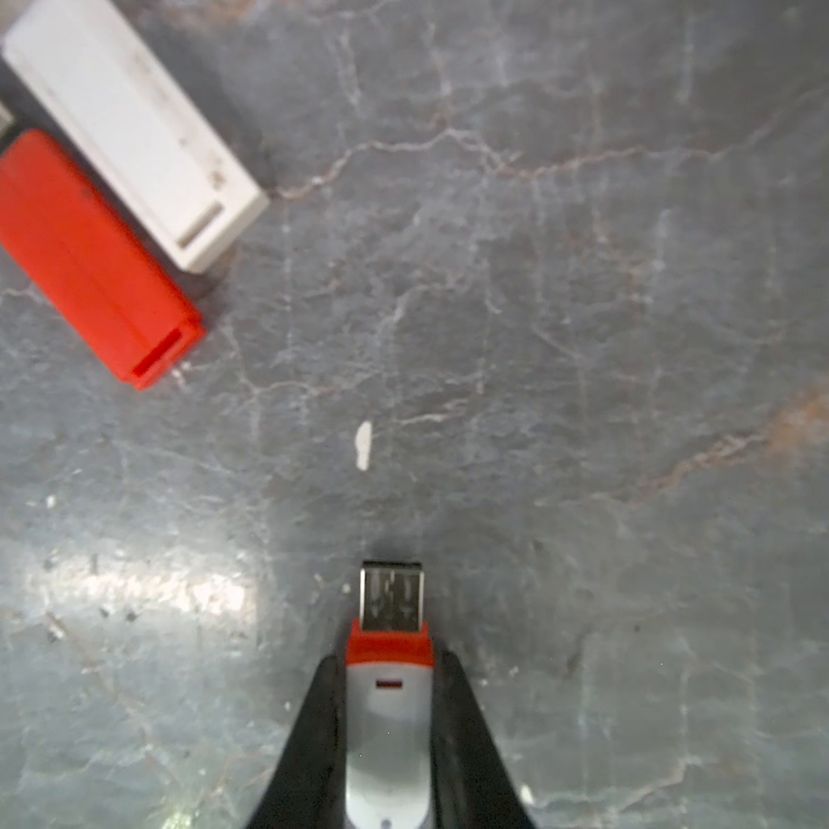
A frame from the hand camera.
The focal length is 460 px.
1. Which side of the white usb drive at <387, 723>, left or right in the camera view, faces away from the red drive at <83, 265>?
right
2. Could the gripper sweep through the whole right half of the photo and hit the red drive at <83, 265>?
no
